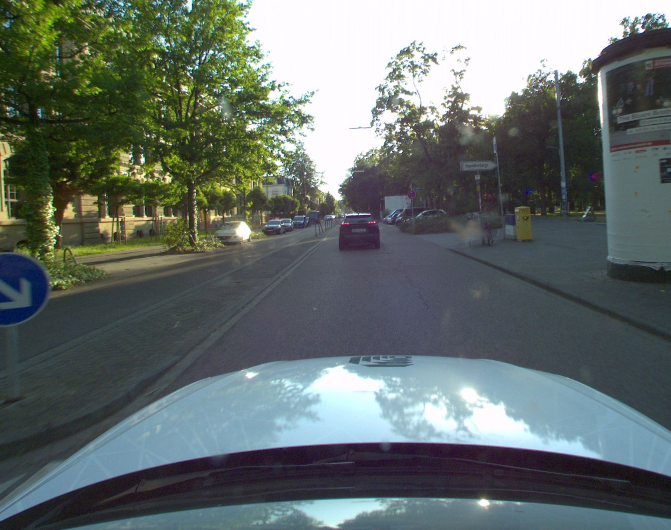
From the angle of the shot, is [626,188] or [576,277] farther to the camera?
[576,277]

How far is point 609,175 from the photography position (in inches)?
253

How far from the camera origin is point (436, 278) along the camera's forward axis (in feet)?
28.3

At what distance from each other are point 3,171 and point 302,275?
22.7 m

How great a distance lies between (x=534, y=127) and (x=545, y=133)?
2.36 metres

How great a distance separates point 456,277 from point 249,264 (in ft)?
23.9

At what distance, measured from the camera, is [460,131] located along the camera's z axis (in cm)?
2483

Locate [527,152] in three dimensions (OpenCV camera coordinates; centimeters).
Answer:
(1693, -962, 3111)

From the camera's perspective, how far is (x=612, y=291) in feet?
19.3

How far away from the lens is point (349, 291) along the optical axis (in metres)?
7.58

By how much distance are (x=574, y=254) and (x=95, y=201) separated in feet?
106

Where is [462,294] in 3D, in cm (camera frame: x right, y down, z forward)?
(229, 53, 680)

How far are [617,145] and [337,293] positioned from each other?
5825 millimetres

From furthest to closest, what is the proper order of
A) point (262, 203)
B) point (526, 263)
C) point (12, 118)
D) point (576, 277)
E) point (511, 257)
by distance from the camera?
1. point (262, 203)
2. point (12, 118)
3. point (511, 257)
4. point (526, 263)
5. point (576, 277)

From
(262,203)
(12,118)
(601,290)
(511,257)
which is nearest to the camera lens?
(601,290)

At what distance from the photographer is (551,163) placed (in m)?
28.4

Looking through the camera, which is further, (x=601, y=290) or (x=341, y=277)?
(x=341, y=277)

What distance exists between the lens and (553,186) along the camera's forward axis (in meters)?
32.0

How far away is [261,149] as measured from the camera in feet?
68.3

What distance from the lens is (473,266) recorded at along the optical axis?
9829 millimetres

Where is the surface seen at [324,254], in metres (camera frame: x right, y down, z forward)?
(-0.34, -0.45, 14.95)

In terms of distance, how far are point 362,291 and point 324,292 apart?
28.8 inches

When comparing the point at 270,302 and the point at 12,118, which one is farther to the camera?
the point at 12,118
